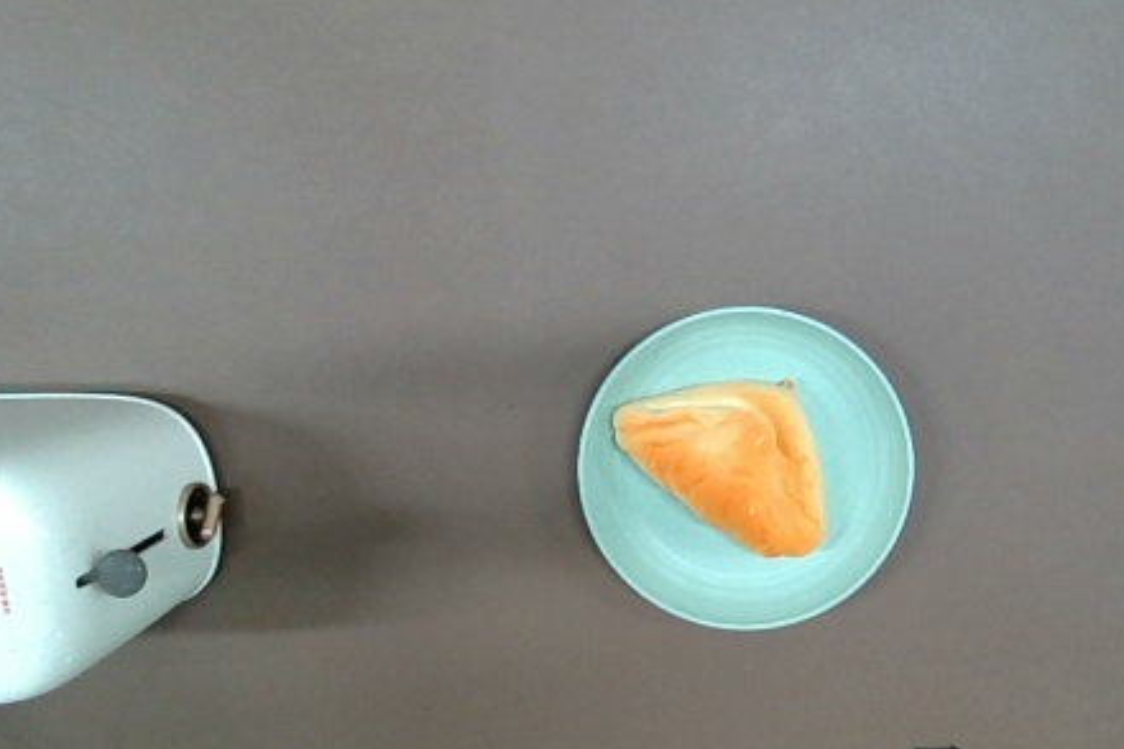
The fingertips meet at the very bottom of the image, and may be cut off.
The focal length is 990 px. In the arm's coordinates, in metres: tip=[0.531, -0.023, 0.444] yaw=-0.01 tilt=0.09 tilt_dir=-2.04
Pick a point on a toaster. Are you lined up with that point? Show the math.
Toaster: pixel (19, 543)
Going straight down, the gripper lands at: (708, 343)
Offset right in the picture ≈ -0.323 m
Offset up in the picture ≈ -0.069 m
Picture right, in the arm's axes = (cos(yaw), sin(yaw)) = (cos(-0.01), sin(-0.01)) = (1.000, -0.010)
Picture up, in the arm's axes = (-sin(yaw), cos(yaw)) = (0.010, 1.000)
Move = offset right × picture right + offset up × picture up = -0.323 × (1.000, -0.010) + (-0.069) × (0.010, 1.000) = (-0.324, -0.066) m
New position = tip + move = (0.531, -0.023) + (-0.324, -0.066) = (0.207, -0.089) m
Distance to move = √((-0.324)² + (-0.066)²) = 0.331 m
Lined up (within 0.02 m)? 0.331 ≥ 0.02, so no
